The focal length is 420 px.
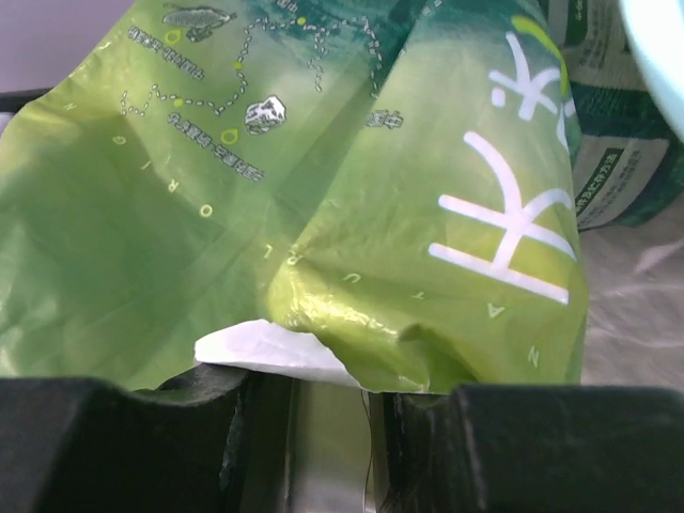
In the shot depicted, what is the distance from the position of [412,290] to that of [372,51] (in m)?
0.08

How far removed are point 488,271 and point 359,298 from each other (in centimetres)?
3.0

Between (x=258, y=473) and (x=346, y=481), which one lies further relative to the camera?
(x=346, y=481)

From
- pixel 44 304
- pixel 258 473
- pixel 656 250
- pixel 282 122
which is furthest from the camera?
pixel 656 250

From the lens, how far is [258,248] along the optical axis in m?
0.12

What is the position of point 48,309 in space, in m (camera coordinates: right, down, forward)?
(-0.080, 0.015, 0.110)

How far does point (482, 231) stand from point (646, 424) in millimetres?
68

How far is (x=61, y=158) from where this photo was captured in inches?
5.03

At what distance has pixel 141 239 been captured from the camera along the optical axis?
0.13m

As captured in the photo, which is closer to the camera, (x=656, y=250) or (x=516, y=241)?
(x=516, y=241)

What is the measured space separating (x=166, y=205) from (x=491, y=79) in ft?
0.33

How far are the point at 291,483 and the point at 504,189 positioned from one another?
0.09 metres

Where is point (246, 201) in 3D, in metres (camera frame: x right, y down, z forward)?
(-0.032, -0.016, 0.128)

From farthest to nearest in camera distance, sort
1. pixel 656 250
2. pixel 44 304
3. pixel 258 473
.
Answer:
1. pixel 656 250
2. pixel 44 304
3. pixel 258 473

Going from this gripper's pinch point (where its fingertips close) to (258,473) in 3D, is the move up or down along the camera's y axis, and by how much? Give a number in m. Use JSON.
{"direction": "down", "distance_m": 0.022}

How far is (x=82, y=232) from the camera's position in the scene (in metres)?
0.12

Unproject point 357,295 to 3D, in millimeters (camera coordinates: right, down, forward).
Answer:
(2, 9, 92)

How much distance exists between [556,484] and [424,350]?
57 mm

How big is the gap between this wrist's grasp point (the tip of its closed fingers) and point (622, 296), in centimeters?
15.3

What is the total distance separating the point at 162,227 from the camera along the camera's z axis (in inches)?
5.05

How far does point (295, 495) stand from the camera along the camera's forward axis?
11.0 centimetres

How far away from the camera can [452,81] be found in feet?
0.35

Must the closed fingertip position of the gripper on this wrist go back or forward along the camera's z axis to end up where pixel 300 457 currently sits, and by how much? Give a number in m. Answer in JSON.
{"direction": "back", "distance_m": 0.036}

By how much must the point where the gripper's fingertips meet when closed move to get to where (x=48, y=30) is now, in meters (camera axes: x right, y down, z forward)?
(-0.334, -0.271, 0.319)

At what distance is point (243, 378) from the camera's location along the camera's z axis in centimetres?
7.8

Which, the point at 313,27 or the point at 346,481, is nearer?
the point at 346,481

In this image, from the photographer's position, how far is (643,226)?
0.624 ft
